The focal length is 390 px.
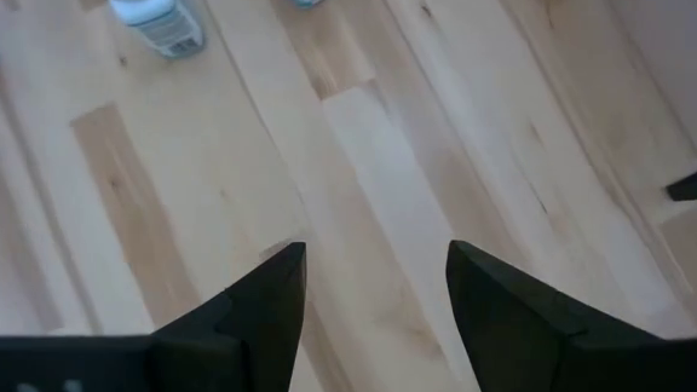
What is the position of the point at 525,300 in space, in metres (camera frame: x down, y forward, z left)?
(0.019, 0.072, -0.032)

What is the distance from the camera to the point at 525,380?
0.228 ft

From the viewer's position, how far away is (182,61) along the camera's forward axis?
29.2 cm

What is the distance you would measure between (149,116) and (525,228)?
11.18 inches

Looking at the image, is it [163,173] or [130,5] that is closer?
[130,5]

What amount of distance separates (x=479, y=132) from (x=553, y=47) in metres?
0.085

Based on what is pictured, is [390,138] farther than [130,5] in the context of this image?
Yes

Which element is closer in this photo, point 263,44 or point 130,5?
point 130,5

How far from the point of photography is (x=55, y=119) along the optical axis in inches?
11.38

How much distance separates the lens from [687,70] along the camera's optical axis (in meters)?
0.286

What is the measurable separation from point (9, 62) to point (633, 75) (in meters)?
0.467

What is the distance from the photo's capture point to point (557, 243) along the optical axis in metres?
0.276

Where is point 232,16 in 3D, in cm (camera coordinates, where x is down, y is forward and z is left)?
(-13.6, 29.5, 8.8)

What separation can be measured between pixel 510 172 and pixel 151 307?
10.69 inches

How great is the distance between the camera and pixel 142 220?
282 mm

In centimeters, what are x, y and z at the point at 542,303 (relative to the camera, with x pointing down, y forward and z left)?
(1.9, 7.1, -3.5)

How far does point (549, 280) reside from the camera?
27.4 cm

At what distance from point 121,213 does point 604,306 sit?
0.347m

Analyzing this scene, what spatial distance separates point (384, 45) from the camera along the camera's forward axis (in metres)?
0.291

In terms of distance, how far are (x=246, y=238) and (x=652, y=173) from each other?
29.1cm

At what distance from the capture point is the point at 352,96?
288 millimetres
